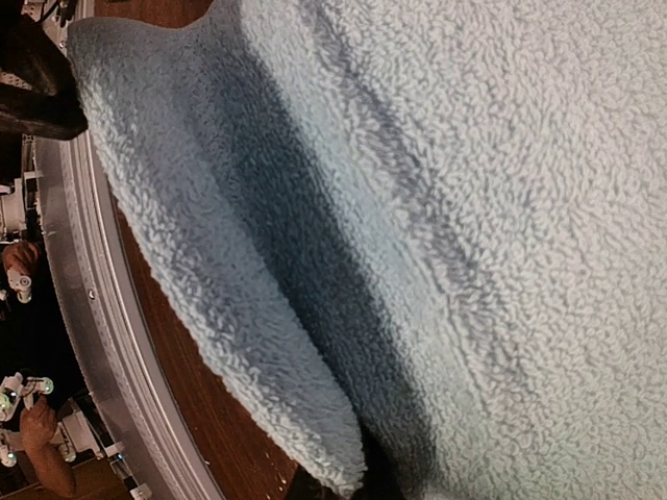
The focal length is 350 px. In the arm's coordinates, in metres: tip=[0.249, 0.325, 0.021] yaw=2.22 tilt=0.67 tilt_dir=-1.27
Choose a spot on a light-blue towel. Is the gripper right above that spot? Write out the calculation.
Light-blue towel: pixel (406, 192)
Spot straight below the gripper: (344, 437)
Gap right in the image ≈ 0.018 m
Gap up in the image ≈ 0.069 m
Image right, in the arm's axes = (cos(yaw), sin(yaw)) = (cos(2.22), sin(2.22)) = (-0.605, 0.797)
Image up, in the arm's axes = (-sin(yaw), cos(yaw)) = (-0.797, -0.605)
Move = gap right × image right + gap up × image up = 0.018 × (-0.605, 0.797) + 0.069 × (-0.797, -0.605) = (-0.066, -0.027) m
New position = tip + move = (0.249, 0.325) + (-0.066, -0.027) = (0.183, 0.298) m
Length of the move = √((-0.066)² + (-0.027)²) = 0.071 m
Lined up (within 0.02 m)? 0.071 ≥ 0.02, so no
